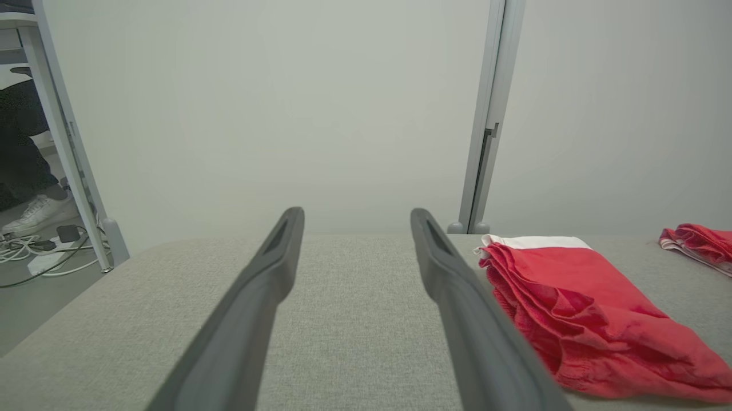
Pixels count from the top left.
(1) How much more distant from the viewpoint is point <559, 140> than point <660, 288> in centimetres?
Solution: Around 35.2 centimeters, I think.
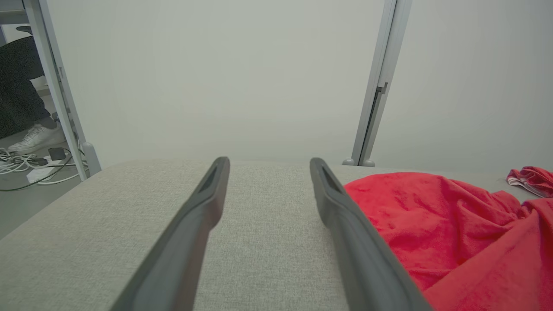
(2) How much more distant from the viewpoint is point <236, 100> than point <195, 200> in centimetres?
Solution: Around 60.9 centimeters, I think.
